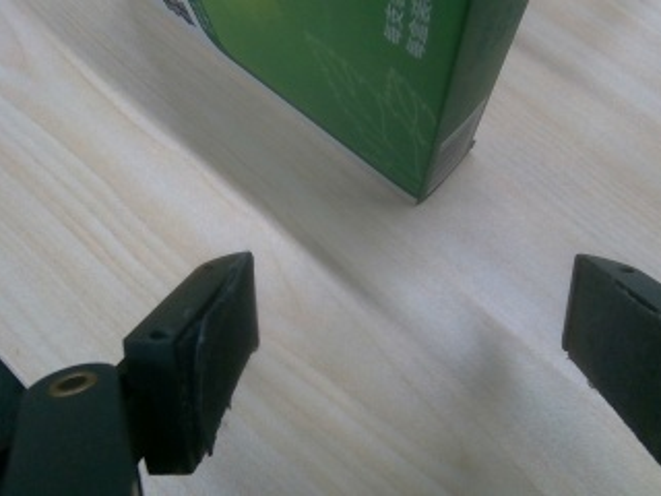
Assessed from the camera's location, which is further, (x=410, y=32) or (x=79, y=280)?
(x=79, y=280)

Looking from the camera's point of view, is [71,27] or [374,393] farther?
[71,27]

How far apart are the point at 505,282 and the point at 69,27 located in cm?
17.9

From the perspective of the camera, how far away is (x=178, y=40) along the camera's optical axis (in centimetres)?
16.7

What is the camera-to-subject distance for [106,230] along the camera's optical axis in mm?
147

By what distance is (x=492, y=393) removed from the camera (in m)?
0.124

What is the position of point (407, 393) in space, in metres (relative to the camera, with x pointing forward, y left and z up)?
(0.126, -0.022, -0.041)

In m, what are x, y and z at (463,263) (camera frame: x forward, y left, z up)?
(0.135, -0.041, -0.005)

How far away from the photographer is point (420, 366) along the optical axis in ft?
0.418

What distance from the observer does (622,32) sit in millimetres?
156

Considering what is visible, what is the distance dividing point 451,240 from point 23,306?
13.0 cm

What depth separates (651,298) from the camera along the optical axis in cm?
7.1

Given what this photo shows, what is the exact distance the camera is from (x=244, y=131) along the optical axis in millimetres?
154

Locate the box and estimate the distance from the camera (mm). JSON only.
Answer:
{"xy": [366, 73], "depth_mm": 106}

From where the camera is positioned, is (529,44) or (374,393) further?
(529,44)

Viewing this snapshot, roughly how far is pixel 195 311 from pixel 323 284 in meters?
0.066

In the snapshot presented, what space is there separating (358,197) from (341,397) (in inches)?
2.41

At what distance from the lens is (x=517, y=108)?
0.149 m
